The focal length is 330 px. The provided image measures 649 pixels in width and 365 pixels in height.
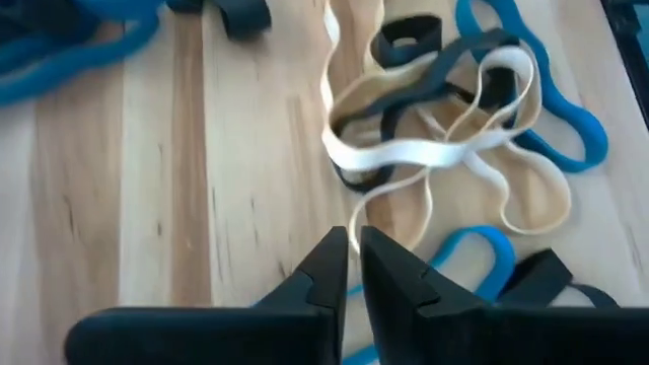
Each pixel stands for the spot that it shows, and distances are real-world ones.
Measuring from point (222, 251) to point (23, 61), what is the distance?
147 mm

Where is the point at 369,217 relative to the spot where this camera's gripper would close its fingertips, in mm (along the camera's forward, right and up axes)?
(80, 15, 1)

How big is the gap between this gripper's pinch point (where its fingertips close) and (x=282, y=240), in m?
0.078

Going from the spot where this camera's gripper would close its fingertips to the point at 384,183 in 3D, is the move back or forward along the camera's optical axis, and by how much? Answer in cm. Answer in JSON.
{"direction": "forward", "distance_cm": 7.5}

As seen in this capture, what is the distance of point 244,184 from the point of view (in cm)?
18.3

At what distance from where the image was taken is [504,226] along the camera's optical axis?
0.195 m

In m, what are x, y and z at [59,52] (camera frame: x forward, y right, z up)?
(0.175, -0.144, 0.072)

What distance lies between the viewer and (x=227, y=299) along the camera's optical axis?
16.7cm

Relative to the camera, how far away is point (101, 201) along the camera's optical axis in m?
0.168

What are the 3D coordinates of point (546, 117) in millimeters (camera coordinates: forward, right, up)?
(228, 154, 48)

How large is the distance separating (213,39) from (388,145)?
128 mm

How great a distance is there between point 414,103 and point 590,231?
149 millimetres

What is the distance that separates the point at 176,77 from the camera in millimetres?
191

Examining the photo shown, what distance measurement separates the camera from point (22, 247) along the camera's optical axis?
157 mm

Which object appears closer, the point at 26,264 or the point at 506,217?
the point at 26,264

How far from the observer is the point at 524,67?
193 millimetres

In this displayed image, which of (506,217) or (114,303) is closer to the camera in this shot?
(114,303)

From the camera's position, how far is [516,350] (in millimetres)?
37

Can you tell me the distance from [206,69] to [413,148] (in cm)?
13.0

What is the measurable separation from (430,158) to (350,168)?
0.043 meters

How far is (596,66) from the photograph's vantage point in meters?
0.248

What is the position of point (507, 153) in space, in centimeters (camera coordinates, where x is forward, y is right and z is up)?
(21.2, 11.8, 2.1)

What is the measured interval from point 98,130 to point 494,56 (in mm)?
226

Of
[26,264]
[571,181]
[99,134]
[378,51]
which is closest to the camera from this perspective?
[26,264]

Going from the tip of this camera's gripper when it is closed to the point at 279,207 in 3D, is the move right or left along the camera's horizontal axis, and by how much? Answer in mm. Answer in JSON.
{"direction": "left", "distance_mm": 36}

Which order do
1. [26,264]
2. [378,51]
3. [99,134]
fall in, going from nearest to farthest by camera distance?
1. [26,264]
2. [99,134]
3. [378,51]

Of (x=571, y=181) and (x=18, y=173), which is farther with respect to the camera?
(x=571, y=181)
